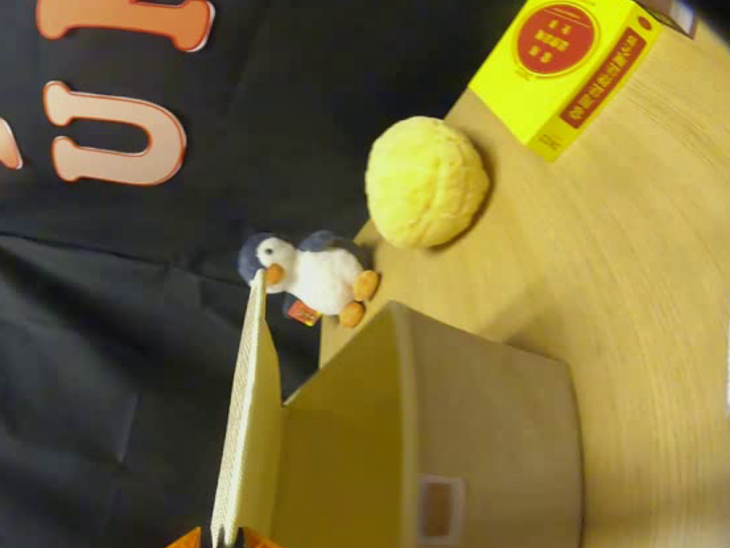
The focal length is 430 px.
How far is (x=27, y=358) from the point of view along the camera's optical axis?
78.6 centimetres

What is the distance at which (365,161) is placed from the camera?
2.651 ft

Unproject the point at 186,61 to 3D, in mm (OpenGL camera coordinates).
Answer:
(-250, 425, -605)

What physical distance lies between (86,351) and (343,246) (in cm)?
71.6

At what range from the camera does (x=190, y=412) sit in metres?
0.93

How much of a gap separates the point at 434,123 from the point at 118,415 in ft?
3.06

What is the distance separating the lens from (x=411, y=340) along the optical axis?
230 millimetres

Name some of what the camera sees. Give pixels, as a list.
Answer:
- wooden table (629, 256)

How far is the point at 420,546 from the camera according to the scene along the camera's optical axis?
15.3 centimetres

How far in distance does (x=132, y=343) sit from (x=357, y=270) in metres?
0.67

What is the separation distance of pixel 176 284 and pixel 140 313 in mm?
129

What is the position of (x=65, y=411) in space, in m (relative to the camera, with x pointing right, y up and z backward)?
(-0.673, -0.349, -0.766)

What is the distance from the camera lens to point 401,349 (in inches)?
8.84

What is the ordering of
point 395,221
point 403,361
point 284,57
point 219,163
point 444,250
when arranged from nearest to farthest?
point 403,361 → point 395,221 → point 444,250 → point 284,57 → point 219,163

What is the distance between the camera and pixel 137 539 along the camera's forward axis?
26.73 inches

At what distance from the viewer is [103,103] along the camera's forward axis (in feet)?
2.14

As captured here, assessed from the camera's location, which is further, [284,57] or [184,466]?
[184,466]

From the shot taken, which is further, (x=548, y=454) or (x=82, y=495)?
(x=82, y=495)
